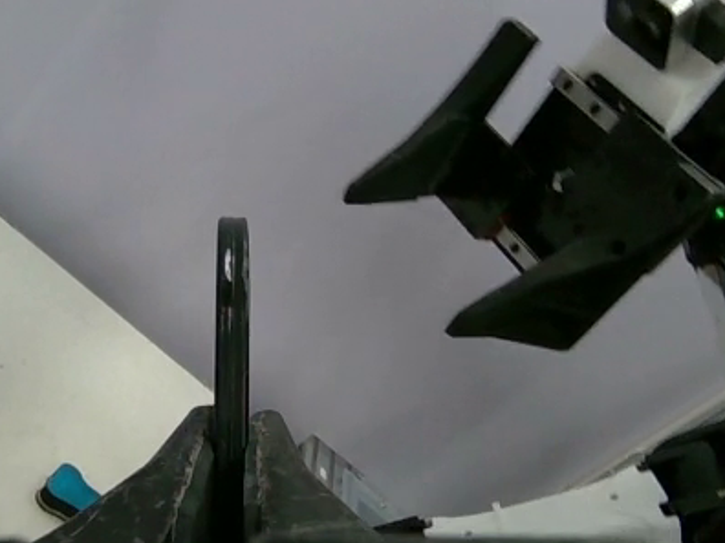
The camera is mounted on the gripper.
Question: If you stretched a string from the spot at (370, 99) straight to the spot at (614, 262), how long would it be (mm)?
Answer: Looks like 442 millimetres.

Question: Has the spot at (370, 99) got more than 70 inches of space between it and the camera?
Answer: No.

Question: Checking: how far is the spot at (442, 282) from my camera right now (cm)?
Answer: It's 80.4 centimetres away.

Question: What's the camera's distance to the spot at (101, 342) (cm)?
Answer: About 71.7 centimetres from the camera.

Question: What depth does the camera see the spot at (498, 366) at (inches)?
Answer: The camera is 33.1 inches from the spot at (498, 366).

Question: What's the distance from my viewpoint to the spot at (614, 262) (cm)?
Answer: I'd estimate 33.9 centimetres.

